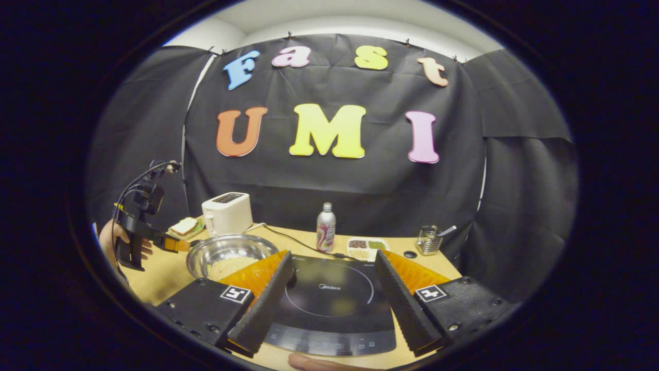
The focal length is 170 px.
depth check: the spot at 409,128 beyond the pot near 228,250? yes
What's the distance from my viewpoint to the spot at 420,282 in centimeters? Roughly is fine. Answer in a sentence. It's about 8 centimeters away.
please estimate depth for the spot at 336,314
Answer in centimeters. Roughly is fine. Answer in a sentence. The spot at 336,314 sits about 24 centimeters away.
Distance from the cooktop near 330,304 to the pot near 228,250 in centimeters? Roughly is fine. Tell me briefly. approx 37 centimeters
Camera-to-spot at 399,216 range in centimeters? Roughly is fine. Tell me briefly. 79 centimeters.
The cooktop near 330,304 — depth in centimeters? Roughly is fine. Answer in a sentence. The cooktop near 330,304 sits about 27 centimeters away.
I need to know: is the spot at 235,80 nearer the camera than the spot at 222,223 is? no
